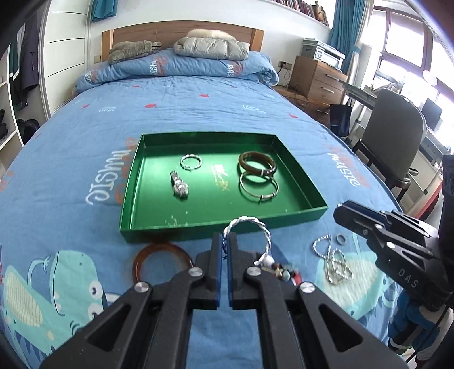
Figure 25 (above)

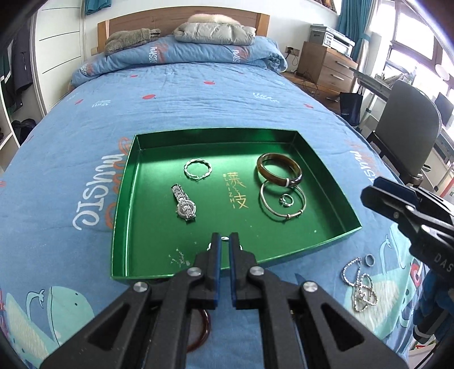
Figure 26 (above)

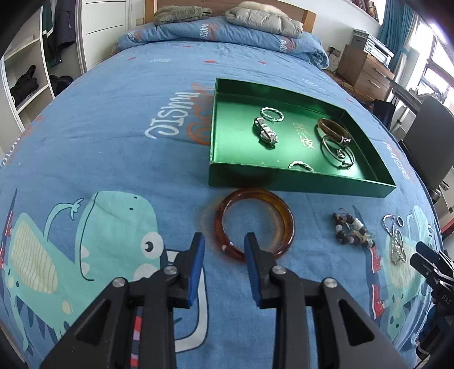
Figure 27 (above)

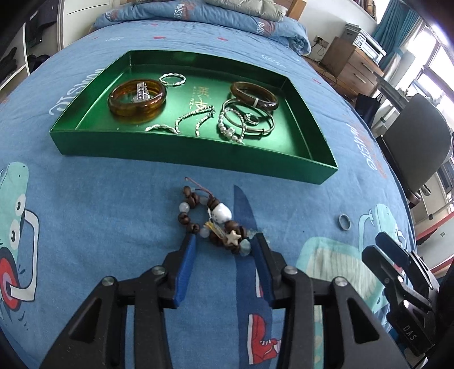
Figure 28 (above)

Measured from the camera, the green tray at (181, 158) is 143 mm away.
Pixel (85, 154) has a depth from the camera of 127 mm.
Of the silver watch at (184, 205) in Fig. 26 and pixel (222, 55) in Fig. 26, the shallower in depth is the silver watch at (184, 205) in Fig. 26.
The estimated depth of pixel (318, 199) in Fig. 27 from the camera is 183 mm.
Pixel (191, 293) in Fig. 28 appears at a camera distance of 107 mm.
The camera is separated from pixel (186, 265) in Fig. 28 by 88 mm.
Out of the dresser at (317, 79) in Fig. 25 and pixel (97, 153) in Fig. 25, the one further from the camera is the dresser at (317, 79) in Fig. 25.
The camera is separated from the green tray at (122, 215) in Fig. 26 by 171 mm.
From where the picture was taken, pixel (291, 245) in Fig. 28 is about 142 mm away.
